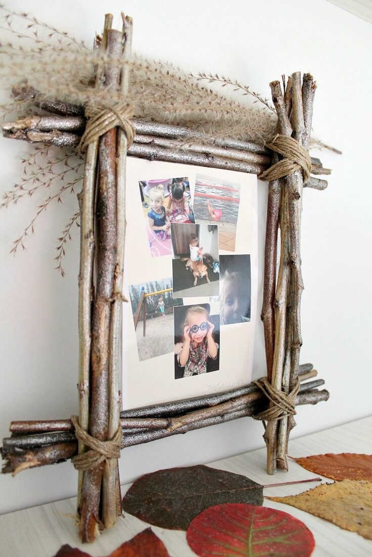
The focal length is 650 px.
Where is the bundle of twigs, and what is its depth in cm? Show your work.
Location: (289, 258)
Edges: (273, 472), (297, 71)
Span in pixels = √((297 − 273)² + (472 − 71)²) = 402 px
True span ≈ 34.5 cm
Depth = focal length × true span / span in pixels = 650 × 34.5 / 402 = 55.8 cm
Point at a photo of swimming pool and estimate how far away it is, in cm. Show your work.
Location: (216, 201)
Edges: (197, 174), (235, 228)
Span in pixels = √((235 − 197)² + (228 − 174)²) = 66 px
True span ≈ 5.5 cm
Depth = focal length × true span / span in pixels = 650 × 5.5 / 66 = 54.2 cm
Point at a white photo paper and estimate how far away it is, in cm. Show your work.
Location: (187, 282)
Edges: (182, 397), (193, 166)
Span in pixels = √((193 − 182)² + (397 − 166)²) = 231 px
True span ≈ 18.8 cm
Depth = focal length × true span / span in pixels = 650 × 18.8 / 231 = 52.9 cm
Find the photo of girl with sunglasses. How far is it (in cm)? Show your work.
Location: (197, 342)
Edges: (193, 375), (200, 304)
Span in pixels = √((200 − 193)² + (375 − 304)²) = 71 px
True span ≈ 5.8 cm
Depth = focal length × true span / span in pixels = 650 × 5.8 / 71 = 53.1 cm
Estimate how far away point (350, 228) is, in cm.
67.0
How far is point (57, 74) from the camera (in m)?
0.453
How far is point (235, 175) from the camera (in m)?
0.549
